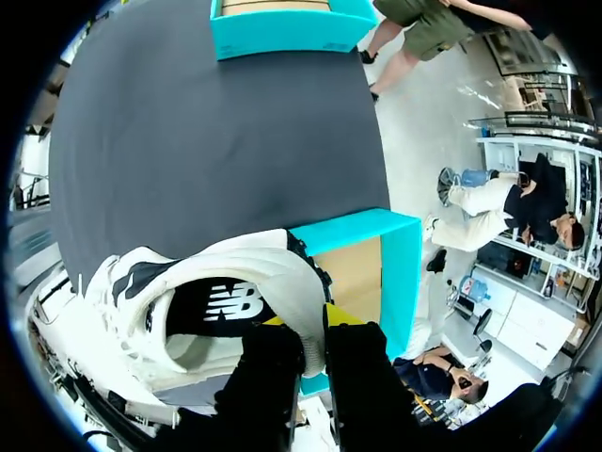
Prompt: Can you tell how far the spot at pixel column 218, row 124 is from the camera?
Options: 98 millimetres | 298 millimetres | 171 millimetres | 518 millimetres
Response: 298 millimetres

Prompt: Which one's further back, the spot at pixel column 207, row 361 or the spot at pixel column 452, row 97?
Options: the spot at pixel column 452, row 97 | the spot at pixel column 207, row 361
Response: the spot at pixel column 452, row 97

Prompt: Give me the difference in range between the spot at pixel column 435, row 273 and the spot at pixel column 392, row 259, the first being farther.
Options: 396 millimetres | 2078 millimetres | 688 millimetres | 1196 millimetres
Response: 1196 millimetres

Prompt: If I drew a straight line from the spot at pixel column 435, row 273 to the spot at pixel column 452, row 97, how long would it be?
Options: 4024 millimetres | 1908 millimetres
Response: 1908 millimetres

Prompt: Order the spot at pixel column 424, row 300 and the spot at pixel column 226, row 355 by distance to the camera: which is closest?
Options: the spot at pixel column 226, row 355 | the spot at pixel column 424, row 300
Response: the spot at pixel column 226, row 355

